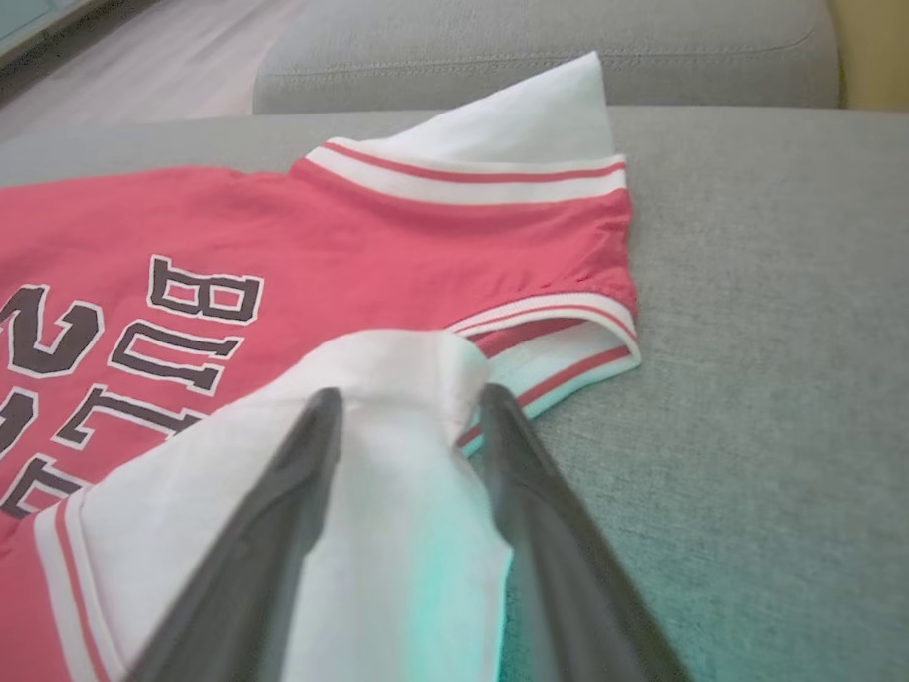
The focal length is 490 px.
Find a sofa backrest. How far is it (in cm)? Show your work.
Location: (544, 26)
Endpoints: (278, 40), (836, 34)
Size in the image = sqrt((836 - 278)^2 + (40 - 34)^2) = 558 px
True size ≈ 51.1 cm
Distance from the camera = focal length * true size / size in the image = 490 * 51.1 / 558 = 44.9 cm
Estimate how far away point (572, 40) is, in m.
0.396
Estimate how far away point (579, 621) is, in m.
0.063
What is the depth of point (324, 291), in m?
0.194
